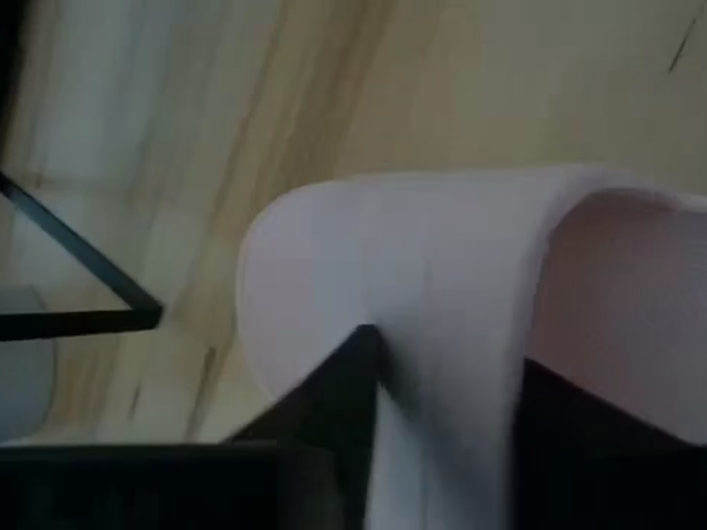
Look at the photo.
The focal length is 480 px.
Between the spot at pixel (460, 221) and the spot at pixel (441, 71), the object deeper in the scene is the spot at pixel (441, 71).
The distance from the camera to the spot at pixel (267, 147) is 19.6 cm.
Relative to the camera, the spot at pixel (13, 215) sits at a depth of 30.6 cm.
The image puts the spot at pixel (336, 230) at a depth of 13.1 cm.
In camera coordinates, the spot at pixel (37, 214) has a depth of 28.9 cm.
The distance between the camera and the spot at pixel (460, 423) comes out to 8.5 cm.
